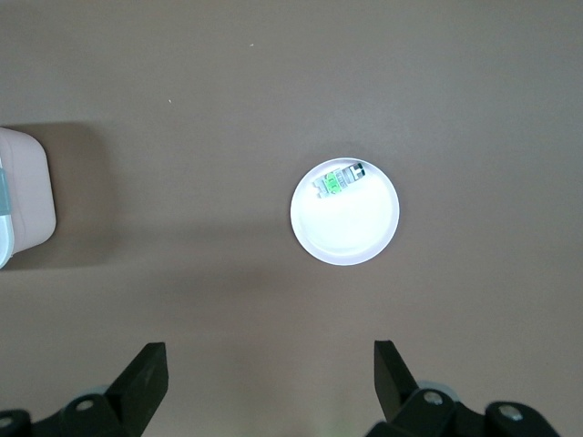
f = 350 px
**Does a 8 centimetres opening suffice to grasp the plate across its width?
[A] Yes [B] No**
[B] No

